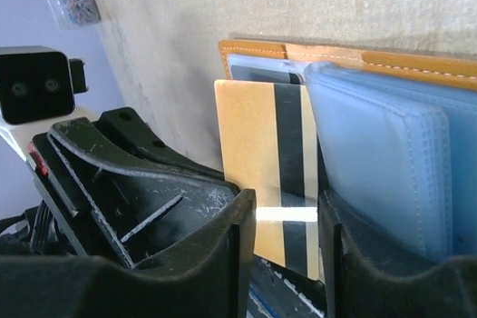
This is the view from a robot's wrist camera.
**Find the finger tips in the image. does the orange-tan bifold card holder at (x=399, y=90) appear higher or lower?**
higher

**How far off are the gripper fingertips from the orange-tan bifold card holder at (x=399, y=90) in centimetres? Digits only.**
7.4

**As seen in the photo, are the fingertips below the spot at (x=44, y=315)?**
no

